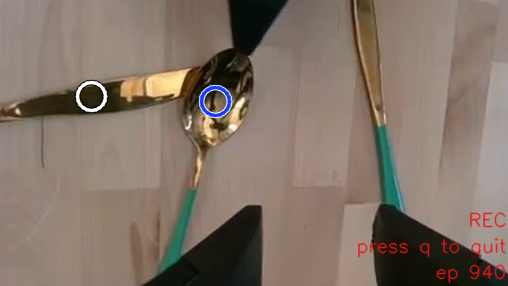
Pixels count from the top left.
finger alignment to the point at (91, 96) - 12.5 cm to the left; 0.0 cm up
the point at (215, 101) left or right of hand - left
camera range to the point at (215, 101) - 27.6 cm
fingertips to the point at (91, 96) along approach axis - 14.9 cm
